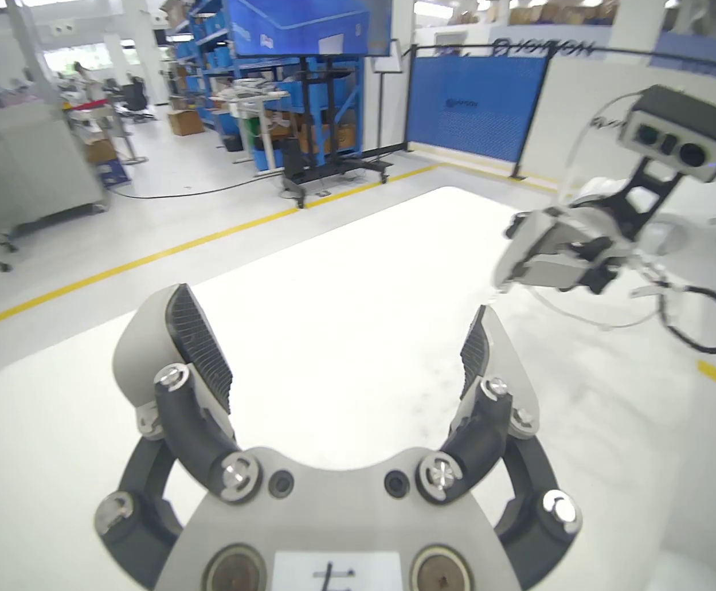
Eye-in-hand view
Operator: Tell me the distance between the spot at (337, 189) and the spot at (441, 121). Answer in feet. A rough figure will do. Digits only.
Robot: 6
Operator: Is it the spot at (419, 445) or the spot at (441, 121) that's closer to the camera?
Robot: spot at (419, 445)
Operator: Give me the direct distance from the spot at (116, 294) to the spot at (525, 358). Answer in feet. A rough figure will do. Digits only.
Robot: 6
Operator: Measure how far the spot at (132, 157) and the spot at (419, 445) are from each other. Answer in feet. A rough figure will do. Digits only.
Robot: 15
Operator: Find the depth of the spot at (337, 189). Answer in feet. A rough figure will do. Digits only.
Robot: 8
Operator: What distance is the spot at (249, 132) from the camera at (feet)? A rough figure will do. Digits only.
Robot: 9
